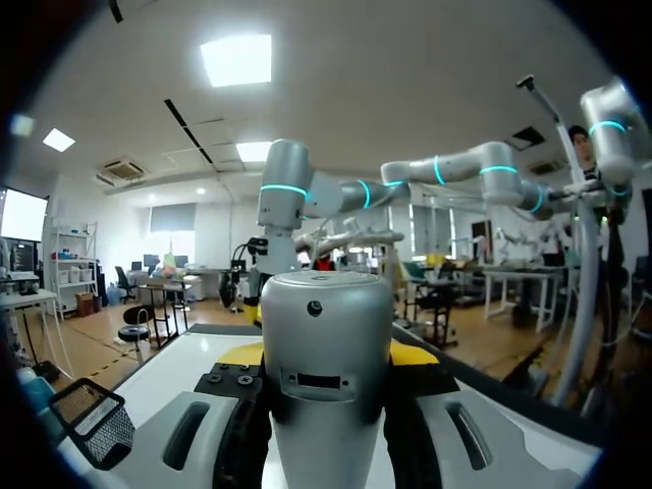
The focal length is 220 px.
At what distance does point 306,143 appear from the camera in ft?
9.376

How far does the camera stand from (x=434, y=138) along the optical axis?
252.7 cm

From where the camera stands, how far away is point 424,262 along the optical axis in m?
4.523

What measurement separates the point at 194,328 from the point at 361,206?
66.8cm

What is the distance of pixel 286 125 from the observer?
2.360m

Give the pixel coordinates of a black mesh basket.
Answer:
(90, 420)

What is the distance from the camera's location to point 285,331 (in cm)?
7.0

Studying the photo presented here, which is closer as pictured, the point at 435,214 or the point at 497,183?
the point at 497,183

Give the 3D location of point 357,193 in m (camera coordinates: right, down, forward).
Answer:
(0.079, -0.179, 0.636)

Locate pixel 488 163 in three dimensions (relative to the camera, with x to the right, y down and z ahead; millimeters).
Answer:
(443, -250, 451)

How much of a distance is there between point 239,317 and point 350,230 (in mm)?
2760

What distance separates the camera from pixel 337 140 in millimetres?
2795

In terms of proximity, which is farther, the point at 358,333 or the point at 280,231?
the point at 280,231

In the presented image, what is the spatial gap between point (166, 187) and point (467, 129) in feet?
17.648

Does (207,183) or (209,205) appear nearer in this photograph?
(207,183)

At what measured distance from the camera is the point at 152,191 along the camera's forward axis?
3286mm

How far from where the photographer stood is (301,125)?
7.860 feet

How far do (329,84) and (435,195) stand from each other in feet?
12.329

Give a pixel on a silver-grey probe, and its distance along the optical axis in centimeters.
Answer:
(326, 307), 6.7 centimeters
